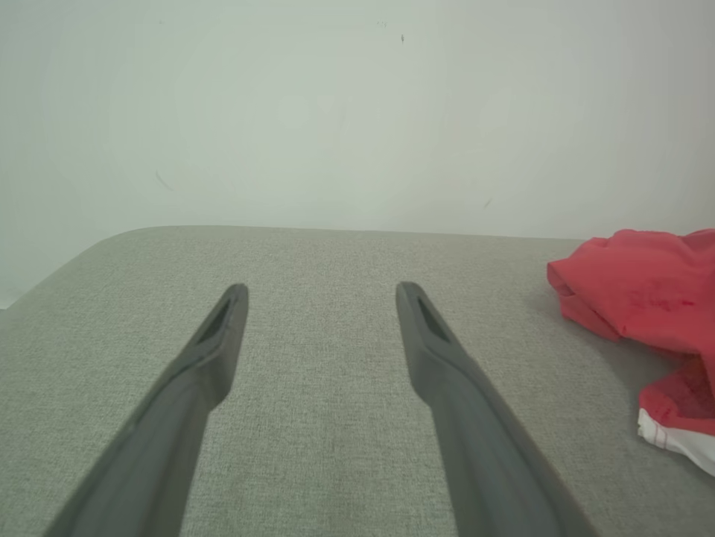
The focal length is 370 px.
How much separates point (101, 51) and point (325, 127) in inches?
14.80

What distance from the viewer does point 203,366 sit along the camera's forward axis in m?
0.08

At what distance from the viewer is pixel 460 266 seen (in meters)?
0.41

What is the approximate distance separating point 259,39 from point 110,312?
0.47m

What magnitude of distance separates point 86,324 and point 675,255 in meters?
0.47

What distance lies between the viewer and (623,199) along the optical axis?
2.257 feet

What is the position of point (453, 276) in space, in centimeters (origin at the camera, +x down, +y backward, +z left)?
(0.8, -38.4, -9.8)

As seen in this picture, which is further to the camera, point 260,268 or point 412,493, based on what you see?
point 260,268

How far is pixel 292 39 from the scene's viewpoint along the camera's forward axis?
55.0cm

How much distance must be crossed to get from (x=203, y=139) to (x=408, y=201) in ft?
1.22

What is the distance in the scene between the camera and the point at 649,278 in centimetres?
27.4

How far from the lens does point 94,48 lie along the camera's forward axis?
0.53 metres

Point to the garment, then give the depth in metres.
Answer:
(681, 312), 0.258 metres

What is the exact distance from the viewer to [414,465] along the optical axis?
20.6cm

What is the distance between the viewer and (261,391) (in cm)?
23.8

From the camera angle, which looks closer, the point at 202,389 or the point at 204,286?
the point at 202,389

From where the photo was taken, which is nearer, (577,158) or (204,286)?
(204,286)

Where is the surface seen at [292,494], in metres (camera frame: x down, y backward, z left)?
(0.123, -0.187, 0.035)
